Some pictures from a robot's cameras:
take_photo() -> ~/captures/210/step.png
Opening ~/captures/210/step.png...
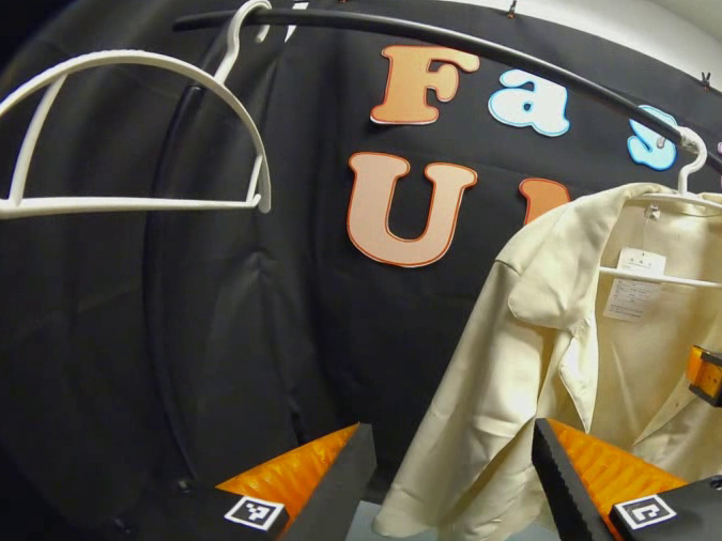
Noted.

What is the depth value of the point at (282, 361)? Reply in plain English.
Roughly 99.4 cm.
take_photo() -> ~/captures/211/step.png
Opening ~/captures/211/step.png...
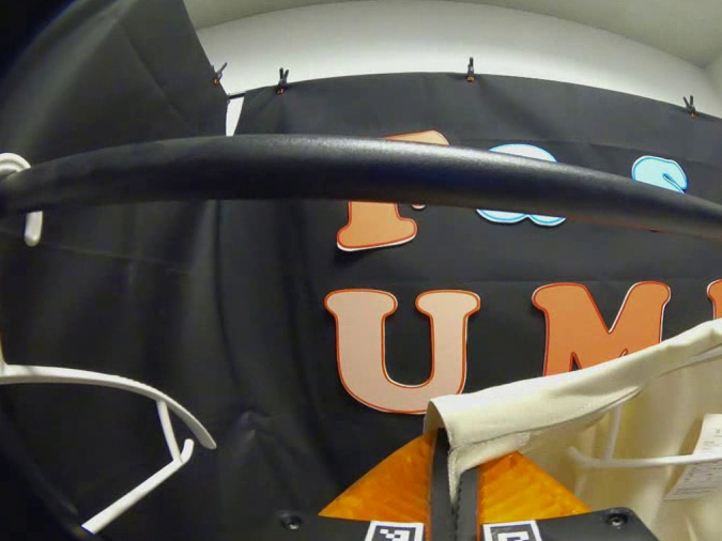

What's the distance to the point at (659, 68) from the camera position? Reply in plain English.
Depth: 64.9 cm.
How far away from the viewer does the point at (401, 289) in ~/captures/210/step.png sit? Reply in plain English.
About 88.5 cm.
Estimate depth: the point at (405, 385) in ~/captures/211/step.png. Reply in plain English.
That's 66.8 cm.
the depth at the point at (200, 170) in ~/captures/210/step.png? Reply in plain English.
Somewhere near 72.9 cm.
